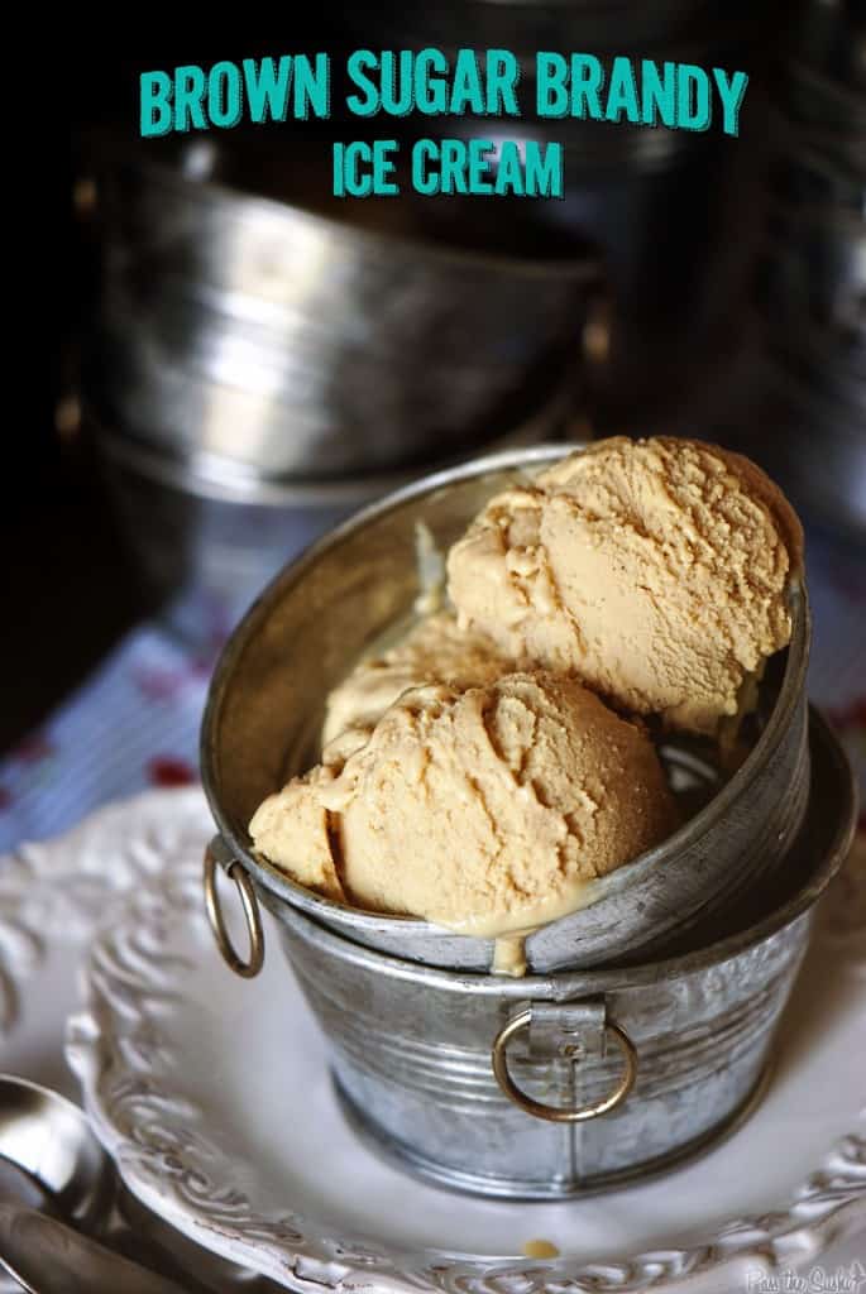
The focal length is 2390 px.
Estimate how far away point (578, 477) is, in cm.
42.8
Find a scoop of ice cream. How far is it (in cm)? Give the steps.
Pixel: (475, 805)
Opposite edges: (254, 844), (661, 773)
Span in the image = √((661 - 254)² + (844 - 773)²) = 413 px
True span ≈ 7.0 cm
Depth = focal length · true span / span in the image = 2390 · 7.0 / 413 = 40.5 cm
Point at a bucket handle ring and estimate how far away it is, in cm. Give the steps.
Pixel: (558, 1110)
Opposite edges: (493, 1065), (634, 1086)
Span in the image = √((634 - 493)² + (1086 - 1065)²) = 143 px
True span ≈ 2.4 cm
Depth = focal length · true span / span in the image = 2390 · 2.4 / 143 = 40.1 cm
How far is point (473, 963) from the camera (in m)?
0.405
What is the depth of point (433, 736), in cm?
40.7
